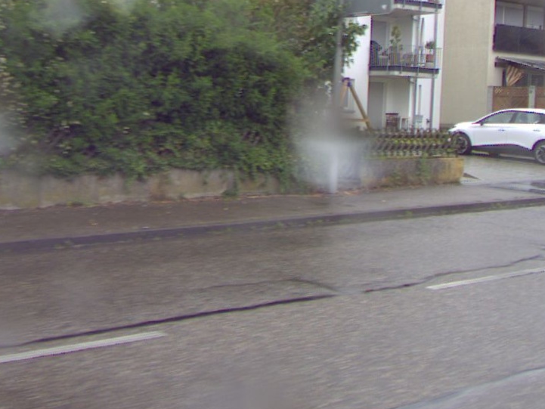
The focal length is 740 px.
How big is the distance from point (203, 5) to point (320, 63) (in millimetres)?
2927

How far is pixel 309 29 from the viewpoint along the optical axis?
43.4ft

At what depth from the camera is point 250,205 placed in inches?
430

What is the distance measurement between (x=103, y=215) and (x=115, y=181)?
0.53 m

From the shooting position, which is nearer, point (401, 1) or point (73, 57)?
point (73, 57)

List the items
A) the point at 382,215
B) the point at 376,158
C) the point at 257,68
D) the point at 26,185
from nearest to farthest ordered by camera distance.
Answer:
the point at 26,185, the point at 382,215, the point at 257,68, the point at 376,158

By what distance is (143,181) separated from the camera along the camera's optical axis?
446 inches

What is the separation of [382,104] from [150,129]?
90.6ft

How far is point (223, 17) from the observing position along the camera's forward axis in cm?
1191

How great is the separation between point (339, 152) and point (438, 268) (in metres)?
8.66

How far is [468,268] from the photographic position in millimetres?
7963

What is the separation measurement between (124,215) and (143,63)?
8.79 feet

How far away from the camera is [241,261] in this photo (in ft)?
41.7

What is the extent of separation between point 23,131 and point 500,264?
597 cm

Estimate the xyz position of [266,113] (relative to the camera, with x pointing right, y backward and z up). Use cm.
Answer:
(-11, -1278, 147)

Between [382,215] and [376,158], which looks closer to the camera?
[382,215]

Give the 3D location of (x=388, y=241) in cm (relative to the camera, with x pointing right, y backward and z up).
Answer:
(128, -918, -38)

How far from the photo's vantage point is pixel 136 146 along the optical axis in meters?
11.2

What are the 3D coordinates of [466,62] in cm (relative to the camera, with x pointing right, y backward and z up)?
(915, -3859, 673)

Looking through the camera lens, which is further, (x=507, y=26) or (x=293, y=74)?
(x=507, y=26)

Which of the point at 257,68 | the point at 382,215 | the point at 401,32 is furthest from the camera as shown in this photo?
the point at 401,32

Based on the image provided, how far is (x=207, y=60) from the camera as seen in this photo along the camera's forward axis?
11686 mm

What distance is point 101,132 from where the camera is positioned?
10660 mm
